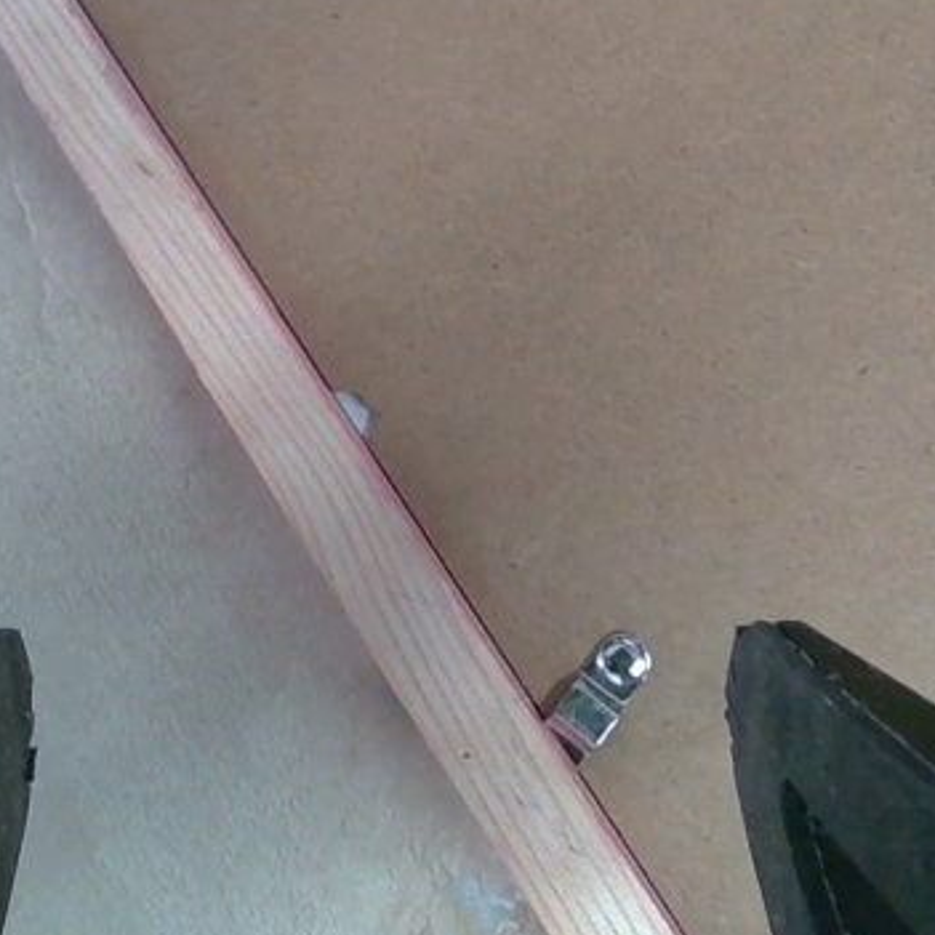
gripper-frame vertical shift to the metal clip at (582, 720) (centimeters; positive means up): -5.1
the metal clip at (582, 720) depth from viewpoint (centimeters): 15.7
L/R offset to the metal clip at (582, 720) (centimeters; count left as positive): -3.1
